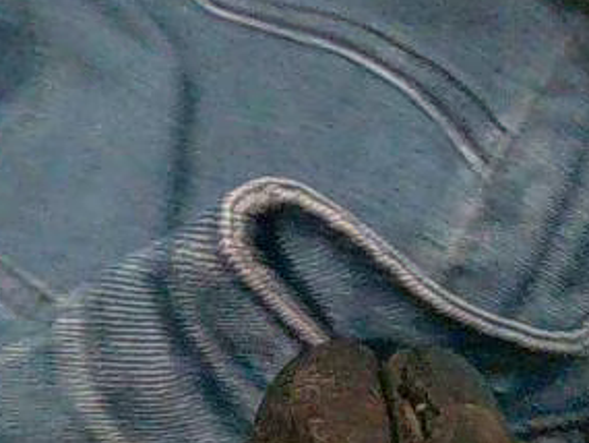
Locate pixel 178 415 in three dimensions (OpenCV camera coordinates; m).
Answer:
(-0.015, 0.024, 0.103)

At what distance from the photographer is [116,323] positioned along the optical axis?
10.5cm

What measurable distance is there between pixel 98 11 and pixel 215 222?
0.157 metres

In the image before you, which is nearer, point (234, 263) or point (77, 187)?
point (234, 263)

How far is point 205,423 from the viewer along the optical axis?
0.103 m

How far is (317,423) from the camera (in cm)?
6.9

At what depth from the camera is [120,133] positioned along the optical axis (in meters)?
0.219

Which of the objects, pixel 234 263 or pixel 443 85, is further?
pixel 443 85

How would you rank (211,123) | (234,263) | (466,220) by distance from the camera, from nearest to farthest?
(234,263) < (466,220) < (211,123)

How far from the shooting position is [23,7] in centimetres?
26.0

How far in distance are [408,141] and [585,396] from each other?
0.221ft

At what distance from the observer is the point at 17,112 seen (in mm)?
264

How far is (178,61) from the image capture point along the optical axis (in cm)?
22.6

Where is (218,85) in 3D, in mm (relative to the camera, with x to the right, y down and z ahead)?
(-19, -33, 214)

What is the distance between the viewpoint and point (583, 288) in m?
0.122

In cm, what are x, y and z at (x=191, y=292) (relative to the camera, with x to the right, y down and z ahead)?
(-1.3, 0.9, 10.2)

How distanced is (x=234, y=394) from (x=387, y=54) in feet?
0.338

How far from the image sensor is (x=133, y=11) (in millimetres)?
237

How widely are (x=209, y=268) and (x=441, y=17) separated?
103mm

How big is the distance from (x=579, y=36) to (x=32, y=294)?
0.440ft

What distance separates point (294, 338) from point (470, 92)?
82 mm

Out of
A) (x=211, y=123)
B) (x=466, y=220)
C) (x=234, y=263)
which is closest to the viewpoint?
(x=234, y=263)
